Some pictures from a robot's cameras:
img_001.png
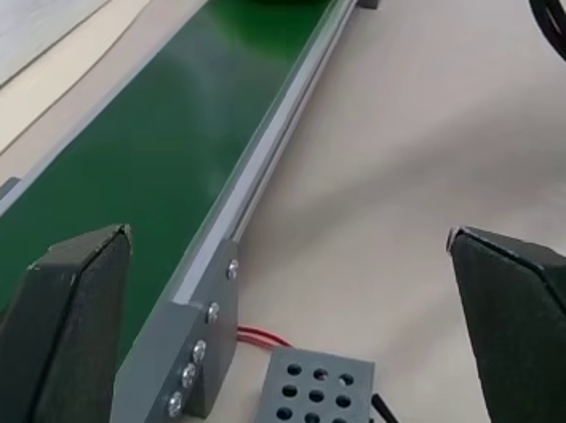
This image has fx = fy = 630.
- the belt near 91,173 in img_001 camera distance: 263 millimetres
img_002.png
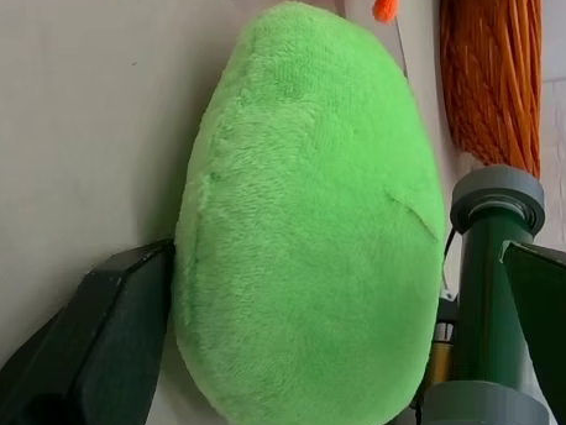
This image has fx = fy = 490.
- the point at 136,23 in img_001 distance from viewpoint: 511 millimetres
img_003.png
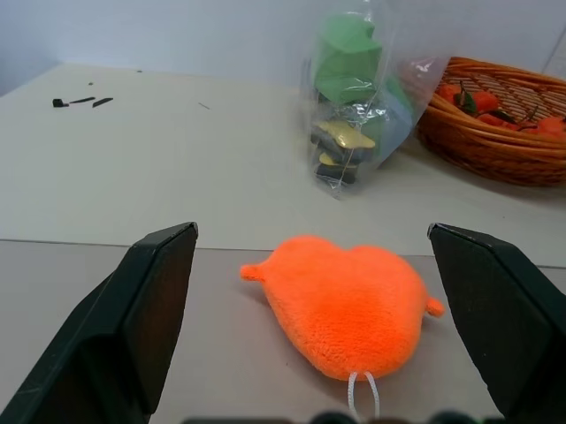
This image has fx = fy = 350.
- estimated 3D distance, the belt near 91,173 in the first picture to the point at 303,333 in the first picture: 115 millimetres
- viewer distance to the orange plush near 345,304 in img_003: 167 millimetres
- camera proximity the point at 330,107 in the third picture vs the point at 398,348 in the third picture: the point at 398,348 in the third picture
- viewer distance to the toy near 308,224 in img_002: 94 millimetres
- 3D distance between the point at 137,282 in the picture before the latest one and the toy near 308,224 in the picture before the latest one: 33 millimetres
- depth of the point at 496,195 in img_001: 363 millimetres
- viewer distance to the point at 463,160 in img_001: 387 millimetres
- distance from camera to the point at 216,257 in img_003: 217 millimetres
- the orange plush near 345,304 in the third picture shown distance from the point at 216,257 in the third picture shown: 89 millimetres
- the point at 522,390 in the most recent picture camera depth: 65 millimetres
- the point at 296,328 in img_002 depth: 94 millimetres
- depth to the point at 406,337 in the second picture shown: 111 millimetres
